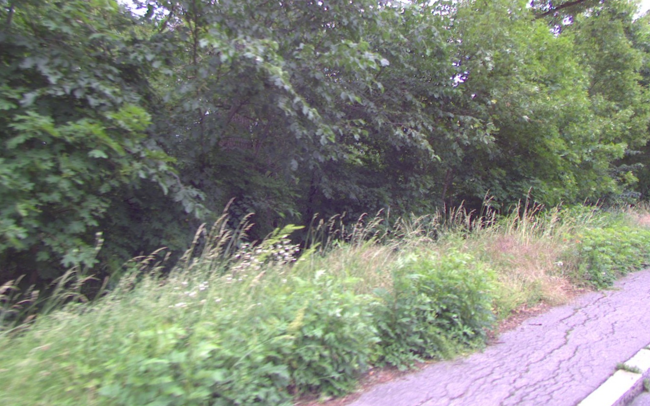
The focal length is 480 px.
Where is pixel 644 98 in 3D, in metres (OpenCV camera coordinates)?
(11.37, -3.62, 18.08)

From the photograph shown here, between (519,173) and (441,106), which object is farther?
(519,173)

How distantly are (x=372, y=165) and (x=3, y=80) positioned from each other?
11.2 metres

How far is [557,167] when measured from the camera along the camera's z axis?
544 inches

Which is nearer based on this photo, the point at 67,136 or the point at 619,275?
the point at 67,136

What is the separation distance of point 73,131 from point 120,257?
6.31 feet

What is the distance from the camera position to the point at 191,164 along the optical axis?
6.82 metres

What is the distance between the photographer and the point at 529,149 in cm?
1486

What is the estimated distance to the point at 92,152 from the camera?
436 centimetres

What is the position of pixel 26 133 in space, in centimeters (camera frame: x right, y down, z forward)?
(-276, -62, 421)

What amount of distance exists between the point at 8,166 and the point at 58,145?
672 mm

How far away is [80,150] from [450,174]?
11.1 meters

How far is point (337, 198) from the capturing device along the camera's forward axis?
11182 mm

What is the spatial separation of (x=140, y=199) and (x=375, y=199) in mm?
5459

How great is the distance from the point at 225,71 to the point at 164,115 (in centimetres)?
133

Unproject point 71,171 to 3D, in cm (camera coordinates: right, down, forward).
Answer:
(-278, -33, 506)

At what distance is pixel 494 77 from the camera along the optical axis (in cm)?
1031

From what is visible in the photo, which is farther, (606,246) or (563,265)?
(606,246)

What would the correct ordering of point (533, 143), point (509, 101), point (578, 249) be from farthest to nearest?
point (533, 143) → point (509, 101) → point (578, 249)

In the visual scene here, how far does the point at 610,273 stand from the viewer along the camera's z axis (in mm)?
7521

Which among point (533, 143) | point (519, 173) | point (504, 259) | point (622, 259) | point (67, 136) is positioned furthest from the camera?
point (519, 173)

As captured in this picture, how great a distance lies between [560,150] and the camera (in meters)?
15.3

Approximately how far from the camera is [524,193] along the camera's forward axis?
13378mm
